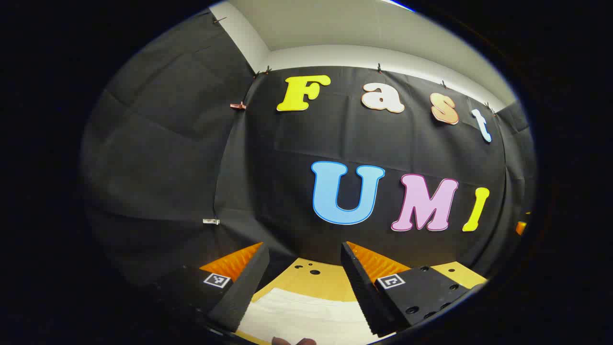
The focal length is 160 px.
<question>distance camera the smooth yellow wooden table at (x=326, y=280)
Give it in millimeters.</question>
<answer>Around 582 millimeters</answer>
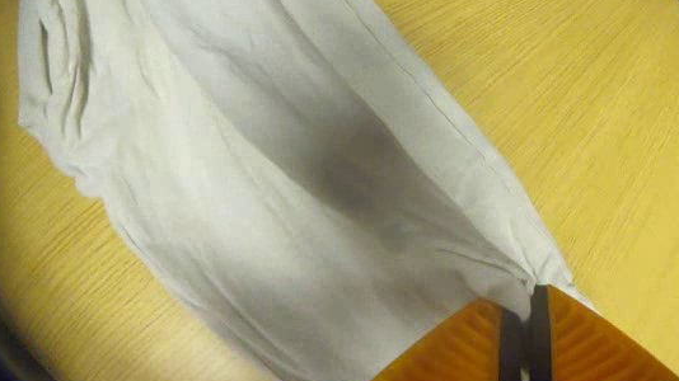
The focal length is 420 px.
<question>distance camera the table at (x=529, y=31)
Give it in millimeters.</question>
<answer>Around 269 millimeters</answer>
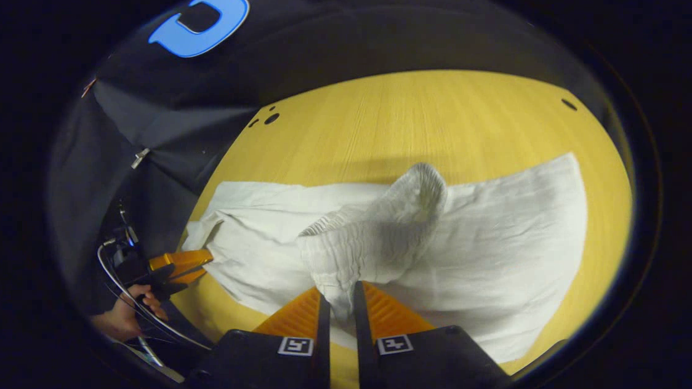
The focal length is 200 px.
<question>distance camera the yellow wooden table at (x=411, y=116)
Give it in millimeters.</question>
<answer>Around 302 millimeters</answer>
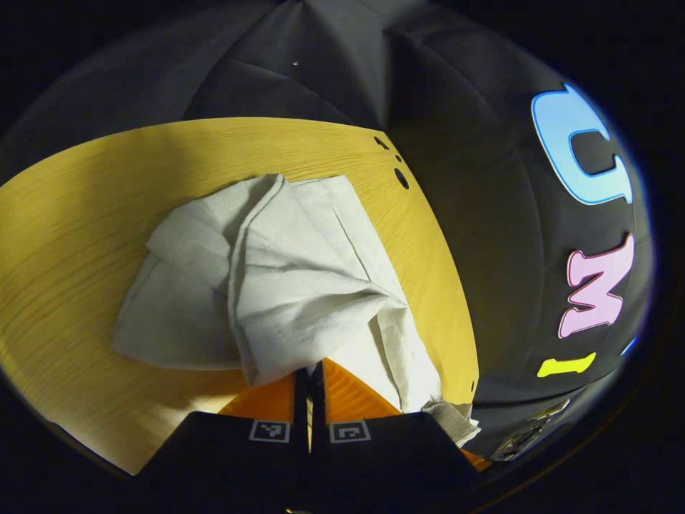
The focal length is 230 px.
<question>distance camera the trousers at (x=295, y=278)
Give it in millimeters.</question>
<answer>Around 135 millimeters</answer>
